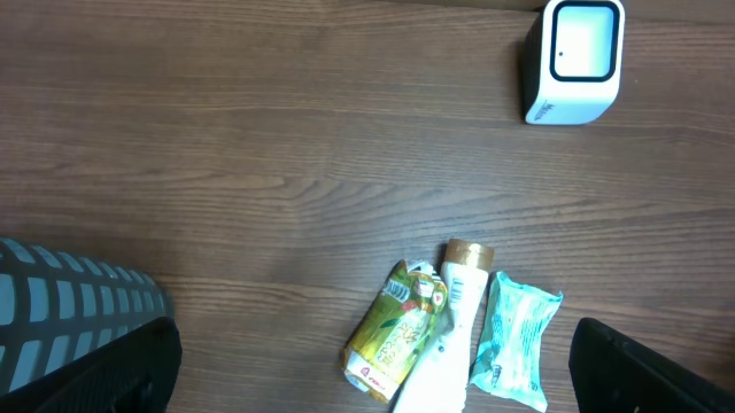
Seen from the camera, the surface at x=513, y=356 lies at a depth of 37 centimetres.
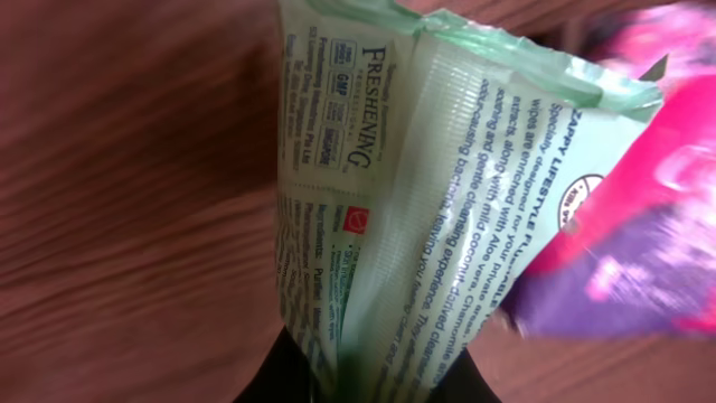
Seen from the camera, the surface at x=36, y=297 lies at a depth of 15 centimetres.
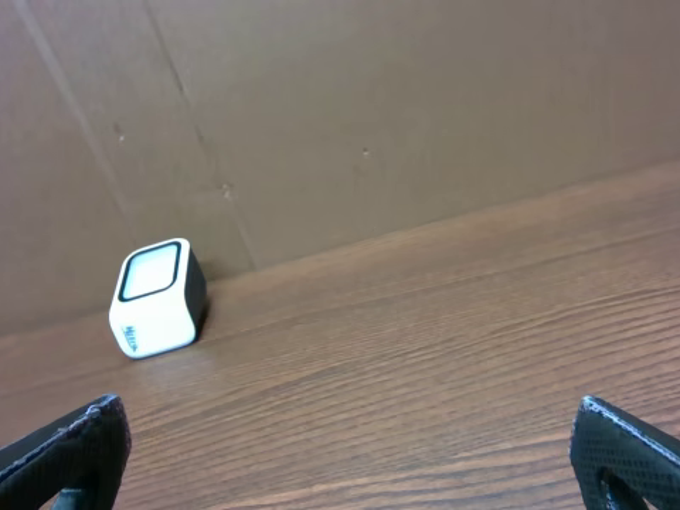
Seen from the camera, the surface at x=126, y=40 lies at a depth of 55 centimetres.
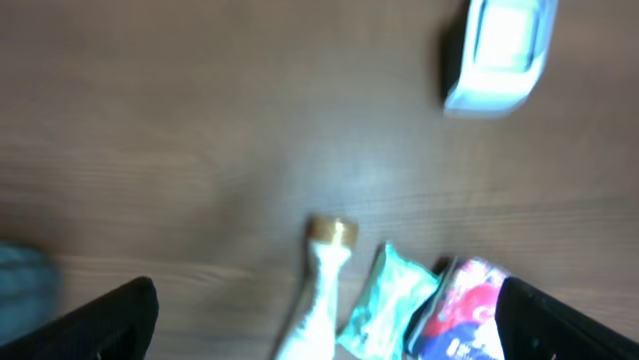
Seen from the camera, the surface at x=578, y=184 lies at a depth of 42 centimetres.
